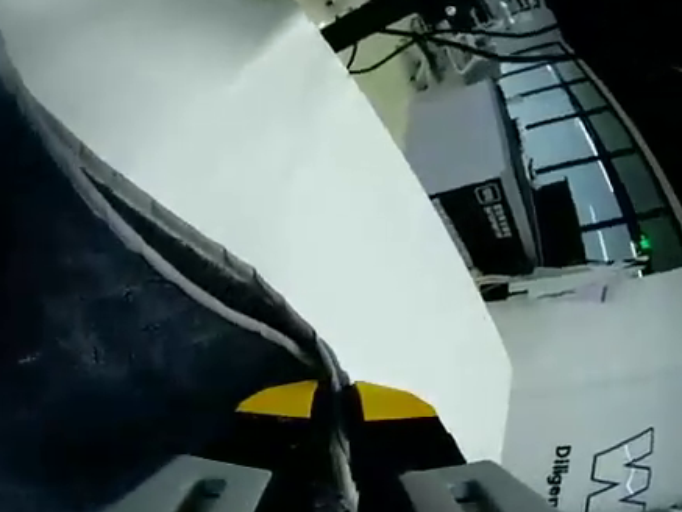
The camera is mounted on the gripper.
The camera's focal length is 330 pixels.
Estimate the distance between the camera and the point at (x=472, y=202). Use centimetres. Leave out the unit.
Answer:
188.5
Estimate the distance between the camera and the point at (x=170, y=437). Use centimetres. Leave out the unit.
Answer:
9.9
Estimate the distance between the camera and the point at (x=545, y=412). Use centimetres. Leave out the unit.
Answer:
178.8
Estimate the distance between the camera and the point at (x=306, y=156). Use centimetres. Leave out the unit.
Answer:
21.1
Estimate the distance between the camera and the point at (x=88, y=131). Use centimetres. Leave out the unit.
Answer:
9.9
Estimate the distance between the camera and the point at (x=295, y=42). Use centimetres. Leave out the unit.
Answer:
21.7
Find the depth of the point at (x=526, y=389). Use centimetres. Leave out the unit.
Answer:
187.3
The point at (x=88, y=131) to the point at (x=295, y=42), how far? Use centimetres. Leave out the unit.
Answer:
18.0
